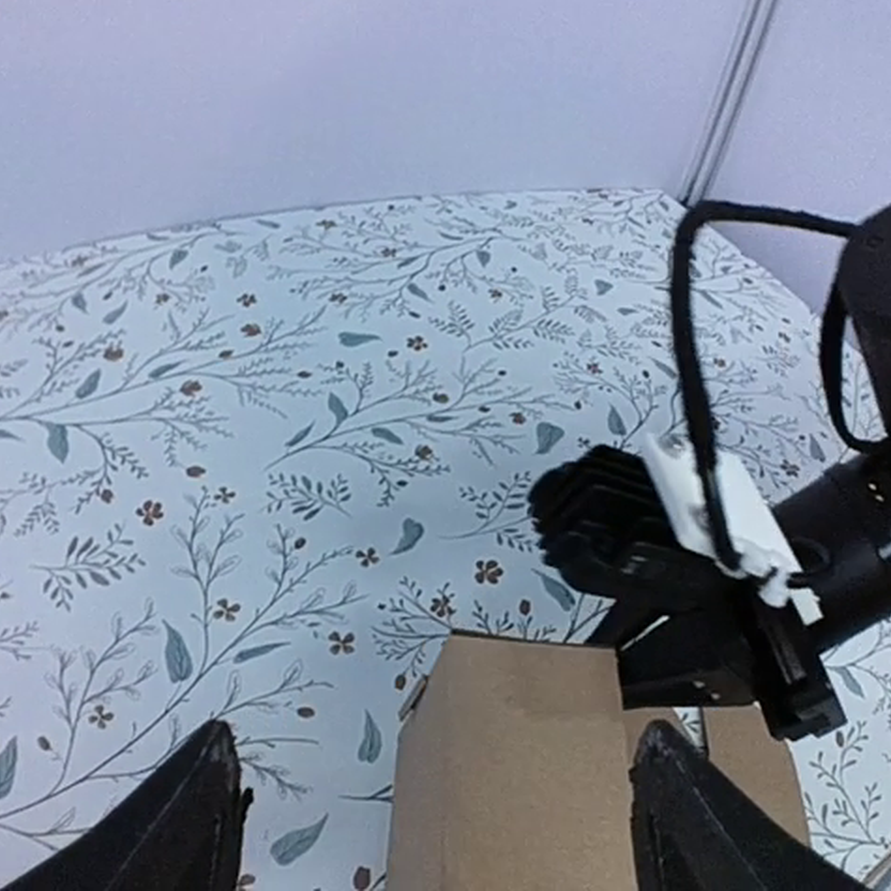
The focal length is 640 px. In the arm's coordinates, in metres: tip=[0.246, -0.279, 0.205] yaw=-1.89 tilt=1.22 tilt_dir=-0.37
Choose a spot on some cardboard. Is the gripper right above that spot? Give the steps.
Cardboard: pixel (518, 736)
Where the gripper would land: (366, 871)
Error right in the image ≈ 0.038 m
Error up in the image ≈ 0.032 m
Image right, in the arm's axes = (cos(yaw), sin(yaw)) = (cos(-1.89), sin(-1.89)) = (-0.314, -0.949)
Image up, in the arm's axes = (-sin(yaw), cos(yaw)) = (0.949, -0.314)
Move = error right * image right + error up * image up = 0.038 * (-0.314, -0.949) + 0.032 * (0.949, -0.314) = (0.018, -0.046) m
New position = tip + move = (0.246, -0.279) + (0.018, -0.046) = (0.264, -0.325) m
Length of the move = sqrt(0.018^2 + (-0.046)^2) = 0.049 m
Lined up (within 0.02 m)? 0.049 >= 0.02, so no
